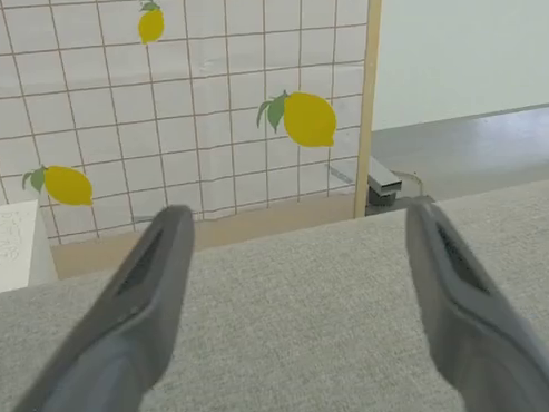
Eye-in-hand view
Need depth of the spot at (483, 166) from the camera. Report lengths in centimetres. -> 111.3 cm
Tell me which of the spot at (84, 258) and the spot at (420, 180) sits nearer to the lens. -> the spot at (84, 258)
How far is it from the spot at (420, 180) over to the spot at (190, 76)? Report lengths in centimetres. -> 53.9 cm
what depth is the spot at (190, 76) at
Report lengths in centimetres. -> 69.9 cm
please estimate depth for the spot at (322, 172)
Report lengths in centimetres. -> 84.2 cm
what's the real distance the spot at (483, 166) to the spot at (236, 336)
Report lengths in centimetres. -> 101.6 cm
